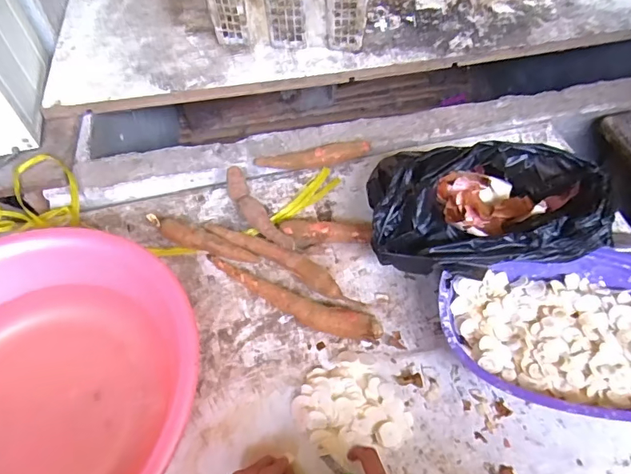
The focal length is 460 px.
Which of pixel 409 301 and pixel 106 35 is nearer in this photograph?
pixel 409 301

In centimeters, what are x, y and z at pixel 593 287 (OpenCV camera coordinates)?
(36.3, 6.5, 60.8)

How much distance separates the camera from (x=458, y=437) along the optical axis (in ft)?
1.750

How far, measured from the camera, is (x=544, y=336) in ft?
1.819

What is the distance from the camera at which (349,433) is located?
52.7cm

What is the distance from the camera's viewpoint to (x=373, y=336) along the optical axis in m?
0.580

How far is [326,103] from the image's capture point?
1748 mm

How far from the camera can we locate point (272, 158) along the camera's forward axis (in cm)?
78.9

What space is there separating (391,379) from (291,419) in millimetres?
131

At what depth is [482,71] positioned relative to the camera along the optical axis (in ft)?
5.689

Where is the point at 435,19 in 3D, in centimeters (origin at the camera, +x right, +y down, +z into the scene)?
(26.1, -47.4, 100.9)

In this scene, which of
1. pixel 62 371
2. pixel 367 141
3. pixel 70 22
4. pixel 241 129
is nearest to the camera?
pixel 62 371

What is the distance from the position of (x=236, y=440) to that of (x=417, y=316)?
28.2 cm

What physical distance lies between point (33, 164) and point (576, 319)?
0.862 metres

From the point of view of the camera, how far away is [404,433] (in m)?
0.533

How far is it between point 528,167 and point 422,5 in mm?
587

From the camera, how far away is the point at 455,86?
184.9cm

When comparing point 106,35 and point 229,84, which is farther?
point 106,35

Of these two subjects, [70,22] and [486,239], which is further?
[70,22]

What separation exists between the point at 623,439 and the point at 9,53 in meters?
1.071

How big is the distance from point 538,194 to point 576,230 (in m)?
0.112

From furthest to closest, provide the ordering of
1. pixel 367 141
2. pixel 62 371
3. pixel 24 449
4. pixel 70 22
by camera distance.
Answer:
pixel 70 22 → pixel 367 141 → pixel 62 371 → pixel 24 449

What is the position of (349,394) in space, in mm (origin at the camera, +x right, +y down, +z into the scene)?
(40, 186, 546)
